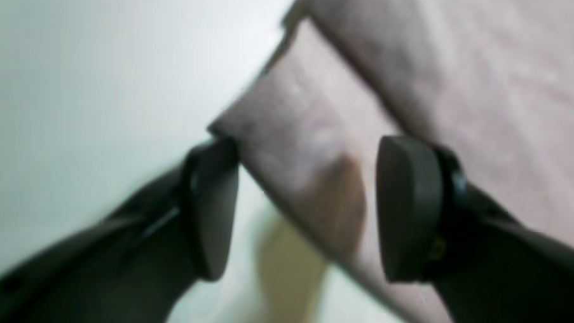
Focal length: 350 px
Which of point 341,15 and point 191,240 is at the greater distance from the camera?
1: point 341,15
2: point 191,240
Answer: 1
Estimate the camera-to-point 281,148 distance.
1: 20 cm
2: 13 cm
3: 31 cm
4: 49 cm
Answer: 2
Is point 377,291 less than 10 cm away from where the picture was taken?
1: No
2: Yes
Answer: 1
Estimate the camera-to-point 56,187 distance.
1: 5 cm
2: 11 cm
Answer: 2
